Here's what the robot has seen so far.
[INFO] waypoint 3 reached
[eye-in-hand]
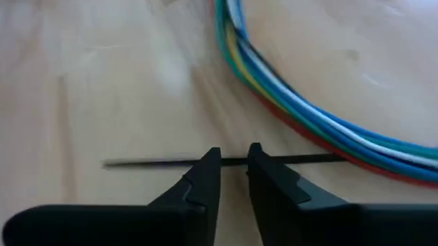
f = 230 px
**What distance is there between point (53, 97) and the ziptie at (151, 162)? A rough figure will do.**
approximately 9 centimeters

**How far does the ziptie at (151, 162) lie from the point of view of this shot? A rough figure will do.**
approximately 12 centimeters

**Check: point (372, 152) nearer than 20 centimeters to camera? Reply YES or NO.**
YES

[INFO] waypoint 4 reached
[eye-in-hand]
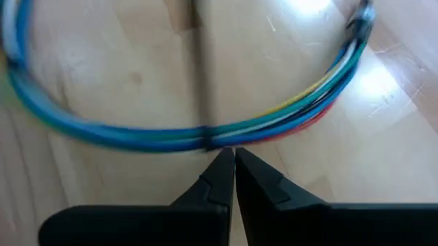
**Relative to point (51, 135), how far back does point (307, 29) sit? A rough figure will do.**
approximately 4 centimeters

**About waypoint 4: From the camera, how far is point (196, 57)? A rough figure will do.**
approximately 13 centimeters

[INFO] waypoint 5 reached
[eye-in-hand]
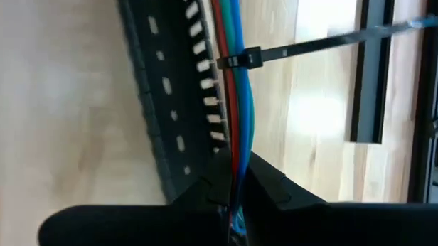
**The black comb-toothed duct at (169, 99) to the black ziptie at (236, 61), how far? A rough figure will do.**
approximately 12 centimeters

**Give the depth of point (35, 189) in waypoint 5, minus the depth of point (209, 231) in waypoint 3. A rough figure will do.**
9 centimeters

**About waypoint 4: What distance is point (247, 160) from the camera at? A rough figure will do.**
approximately 9 centimeters

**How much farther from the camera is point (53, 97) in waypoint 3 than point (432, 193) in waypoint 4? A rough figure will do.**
3 centimeters

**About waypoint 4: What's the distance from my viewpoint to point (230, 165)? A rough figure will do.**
approximately 8 centimeters

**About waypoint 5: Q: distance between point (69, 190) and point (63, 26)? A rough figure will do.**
approximately 12 centimeters

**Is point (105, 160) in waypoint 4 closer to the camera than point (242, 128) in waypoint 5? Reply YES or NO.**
NO

